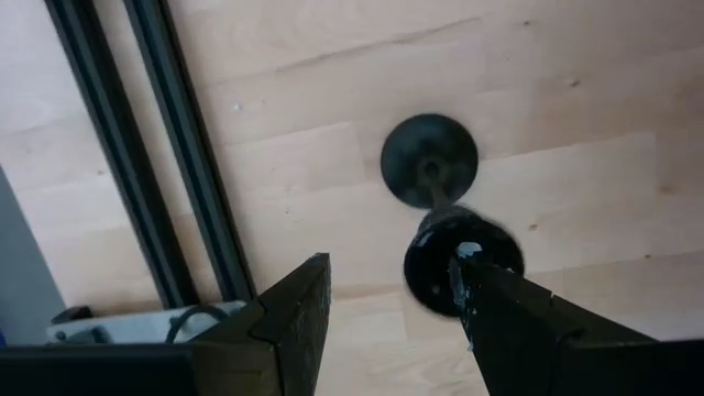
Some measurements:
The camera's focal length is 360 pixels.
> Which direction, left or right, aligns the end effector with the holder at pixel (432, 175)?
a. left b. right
b
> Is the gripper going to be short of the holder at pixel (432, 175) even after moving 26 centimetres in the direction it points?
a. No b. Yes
a
